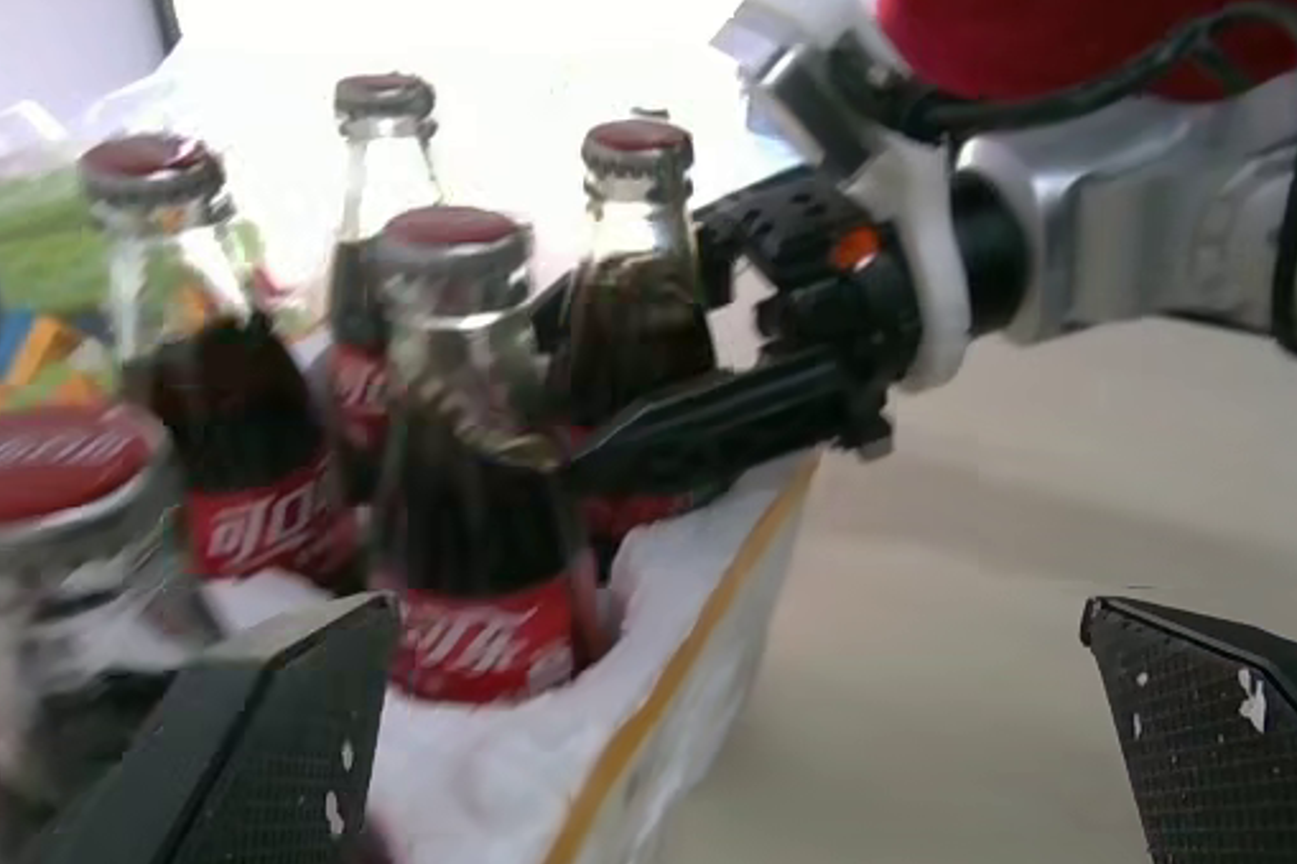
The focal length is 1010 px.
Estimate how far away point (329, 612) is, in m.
0.09
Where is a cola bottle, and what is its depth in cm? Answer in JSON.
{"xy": [207, 363], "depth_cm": 22.6}
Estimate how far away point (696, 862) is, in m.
0.29
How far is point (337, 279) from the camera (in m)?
0.29
